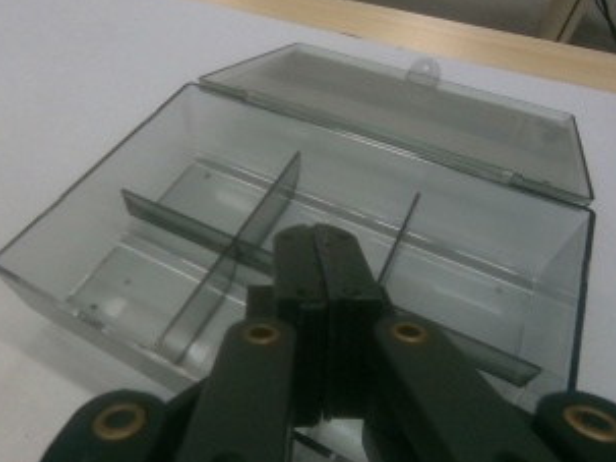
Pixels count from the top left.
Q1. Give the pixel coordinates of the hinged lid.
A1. 411,114

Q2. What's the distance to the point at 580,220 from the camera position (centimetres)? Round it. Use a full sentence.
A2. The point at 580,220 lies at roughly 18 centimetres from the camera.

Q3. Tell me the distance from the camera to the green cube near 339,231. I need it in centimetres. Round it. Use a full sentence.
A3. There isn't a green cube in this view.

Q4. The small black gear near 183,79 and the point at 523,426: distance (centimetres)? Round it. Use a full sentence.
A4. This image doesn't seem to have a small black gear in it.

